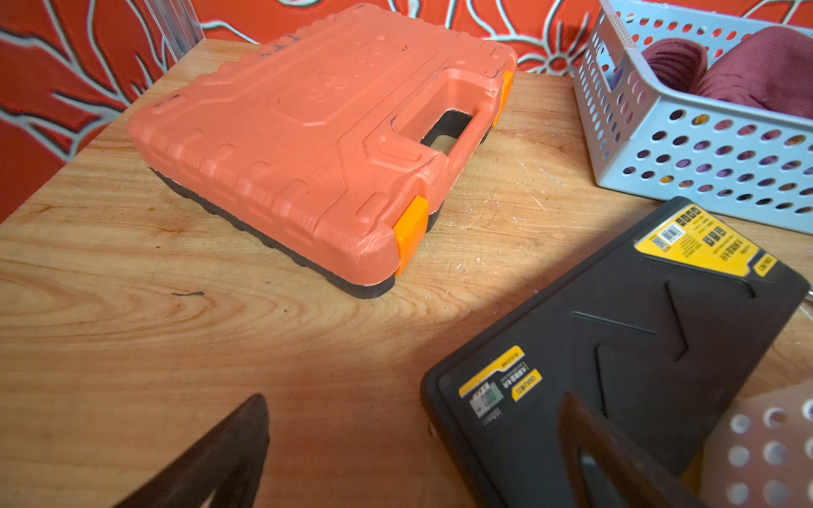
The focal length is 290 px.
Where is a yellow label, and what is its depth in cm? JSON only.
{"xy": [523, 387], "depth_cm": 13.3}
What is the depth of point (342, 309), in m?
0.17
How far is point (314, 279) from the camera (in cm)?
17.8
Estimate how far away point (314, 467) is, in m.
0.13
